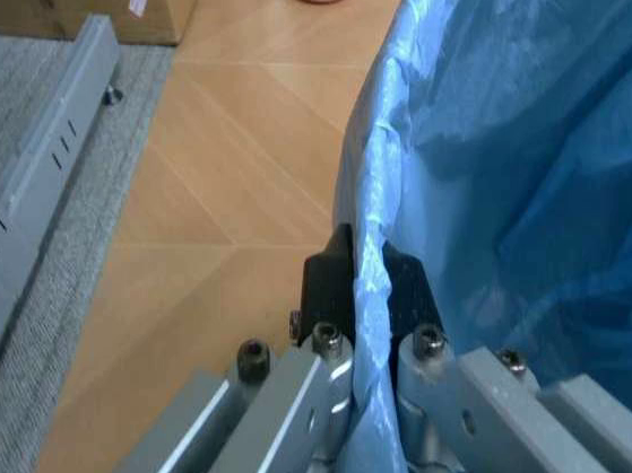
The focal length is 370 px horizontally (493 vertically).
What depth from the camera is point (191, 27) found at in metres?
0.92

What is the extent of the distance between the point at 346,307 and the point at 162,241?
56.1cm

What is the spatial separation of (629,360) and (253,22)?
93.2 centimetres

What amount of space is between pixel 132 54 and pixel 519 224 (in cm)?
89.2

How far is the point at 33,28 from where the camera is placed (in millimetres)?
857

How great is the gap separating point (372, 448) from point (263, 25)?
0.96 metres

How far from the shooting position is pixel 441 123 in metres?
0.18

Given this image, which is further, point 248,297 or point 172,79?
point 172,79

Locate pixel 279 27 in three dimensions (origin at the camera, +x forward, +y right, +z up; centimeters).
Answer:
(92.7, -8.9, 39.1)

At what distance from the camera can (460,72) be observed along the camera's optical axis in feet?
0.55

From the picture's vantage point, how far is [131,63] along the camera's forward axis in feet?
2.75

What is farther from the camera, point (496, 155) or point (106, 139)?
point (106, 139)

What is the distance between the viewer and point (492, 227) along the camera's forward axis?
8.59 inches

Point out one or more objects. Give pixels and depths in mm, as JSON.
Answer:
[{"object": "trash bin", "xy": [510, 175], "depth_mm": 199}]

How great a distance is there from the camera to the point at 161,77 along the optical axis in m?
0.82

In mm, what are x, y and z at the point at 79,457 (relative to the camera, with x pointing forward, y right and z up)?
(442, -283, -200)

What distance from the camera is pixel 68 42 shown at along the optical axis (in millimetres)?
871

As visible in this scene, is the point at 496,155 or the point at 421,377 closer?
the point at 421,377
